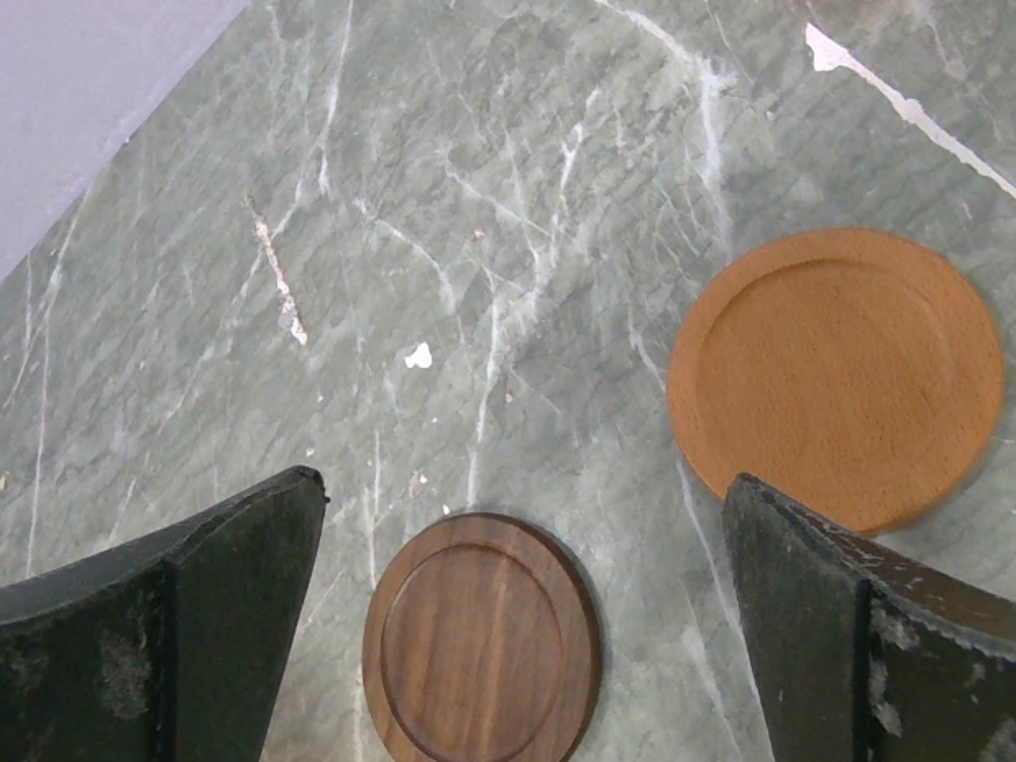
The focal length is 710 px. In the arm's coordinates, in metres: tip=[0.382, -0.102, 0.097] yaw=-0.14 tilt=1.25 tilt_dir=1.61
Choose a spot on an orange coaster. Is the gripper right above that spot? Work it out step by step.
Orange coaster: pixel (837, 362)
Going straight down, the gripper lands at: (651, 531)
Gap right in the image ≈ 0.059 m
Gap up in the image ≈ 0.044 m
Image right, in the arm's axes = (cos(yaw), sin(yaw)) = (cos(-0.14), sin(-0.14)) = (0.990, -0.140)
Image up, in the arm's axes = (-sin(yaw), cos(yaw)) = (0.140, 0.990)
Move = gap right × image right + gap up × image up = 0.059 × (0.990, -0.140) + 0.044 × (0.140, 0.990) = (0.065, 0.035) m
Target = tip + move = (0.382, -0.102) + (0.065, 0.035) = (0.447, -0.067) m
Distance to move = √(0.065² + 0.035²) = 0.074 m
Lined up (within 0.02 m)? 0.074 ≥ 0.02, so no
